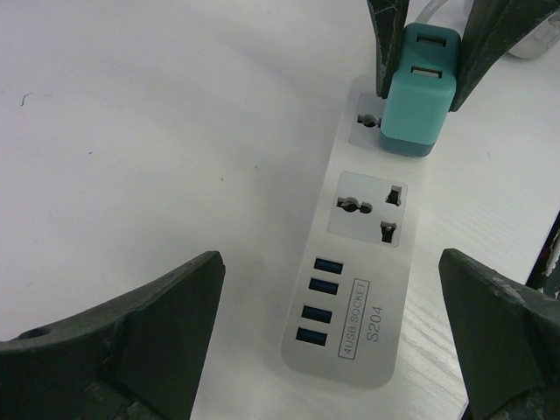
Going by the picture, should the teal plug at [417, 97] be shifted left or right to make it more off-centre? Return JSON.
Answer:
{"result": "right"}
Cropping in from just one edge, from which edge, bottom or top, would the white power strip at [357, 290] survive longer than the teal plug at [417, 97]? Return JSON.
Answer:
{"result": "top"}
